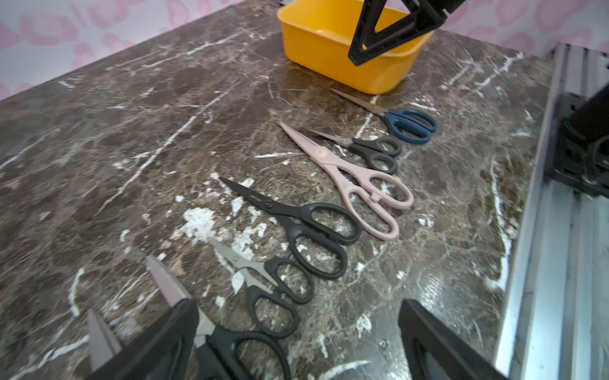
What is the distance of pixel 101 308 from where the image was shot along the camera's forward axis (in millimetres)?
186

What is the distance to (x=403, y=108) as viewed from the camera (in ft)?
1.097

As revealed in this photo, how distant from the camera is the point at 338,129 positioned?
0.309 meters

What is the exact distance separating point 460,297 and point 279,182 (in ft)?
0.675

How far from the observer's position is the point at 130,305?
187mm

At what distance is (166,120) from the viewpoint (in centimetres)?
32.1

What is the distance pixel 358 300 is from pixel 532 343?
0.140 metres

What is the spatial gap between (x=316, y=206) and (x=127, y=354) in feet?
0.609

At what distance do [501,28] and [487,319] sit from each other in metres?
0.637

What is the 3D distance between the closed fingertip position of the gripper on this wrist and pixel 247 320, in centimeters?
11.1

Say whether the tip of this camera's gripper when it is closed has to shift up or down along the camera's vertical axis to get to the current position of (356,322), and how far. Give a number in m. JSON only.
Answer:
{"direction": "down", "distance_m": 0.056}

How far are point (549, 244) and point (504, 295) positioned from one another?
83 millimetres

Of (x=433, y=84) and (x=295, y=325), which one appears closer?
(x=295, y=325)

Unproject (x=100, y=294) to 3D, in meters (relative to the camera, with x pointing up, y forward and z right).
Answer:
(-0.090, 0.192, -0.179)

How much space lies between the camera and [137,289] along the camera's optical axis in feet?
0.636

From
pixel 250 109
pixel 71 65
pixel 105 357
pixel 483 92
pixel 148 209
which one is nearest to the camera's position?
pixel 105 357

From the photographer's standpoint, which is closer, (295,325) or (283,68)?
(295,325)

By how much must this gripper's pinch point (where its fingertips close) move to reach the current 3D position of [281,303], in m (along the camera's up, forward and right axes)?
(-0.041, 0.086, -0.014)

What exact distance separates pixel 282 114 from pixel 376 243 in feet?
0.715

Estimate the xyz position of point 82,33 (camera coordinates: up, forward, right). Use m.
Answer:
(0.284, 0.412, -0.418)

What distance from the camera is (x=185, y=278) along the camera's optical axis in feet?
0.654

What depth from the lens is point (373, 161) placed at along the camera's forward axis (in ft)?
0.907

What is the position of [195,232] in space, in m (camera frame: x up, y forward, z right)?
(-0.043, 0.224, -0.108)

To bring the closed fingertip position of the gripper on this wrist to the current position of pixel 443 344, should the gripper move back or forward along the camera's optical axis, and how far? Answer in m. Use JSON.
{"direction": "back", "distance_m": 0.026}

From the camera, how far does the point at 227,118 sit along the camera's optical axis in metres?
0.321

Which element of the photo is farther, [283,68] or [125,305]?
[283,68]

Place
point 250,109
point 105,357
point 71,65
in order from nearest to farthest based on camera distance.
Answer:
point 105,357 → point 250,109 → point 71,65
